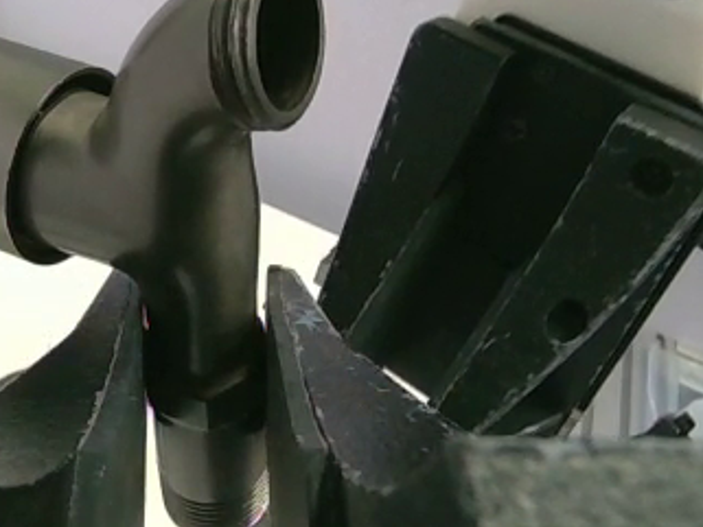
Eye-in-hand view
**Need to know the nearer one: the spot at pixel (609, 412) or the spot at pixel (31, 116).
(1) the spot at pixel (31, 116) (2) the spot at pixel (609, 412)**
(1) the spot at pixel (31, 116)

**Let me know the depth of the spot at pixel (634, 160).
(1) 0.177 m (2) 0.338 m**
(1) 0.177 m

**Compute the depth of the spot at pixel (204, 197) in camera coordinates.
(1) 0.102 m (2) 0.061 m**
(1) 0.102 m

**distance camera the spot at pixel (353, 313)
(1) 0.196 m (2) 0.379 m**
(1) 0.196 m

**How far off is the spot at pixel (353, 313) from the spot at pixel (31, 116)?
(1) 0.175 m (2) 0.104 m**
(2) 0.104 m

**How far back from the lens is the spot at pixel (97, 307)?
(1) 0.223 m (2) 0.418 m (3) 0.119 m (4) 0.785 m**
(3) 0.119 m

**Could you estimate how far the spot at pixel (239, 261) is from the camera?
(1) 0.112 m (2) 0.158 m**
(1) 0.112 m

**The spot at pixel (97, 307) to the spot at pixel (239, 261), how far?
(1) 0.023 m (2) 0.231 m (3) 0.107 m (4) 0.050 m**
(1) 0.023 m

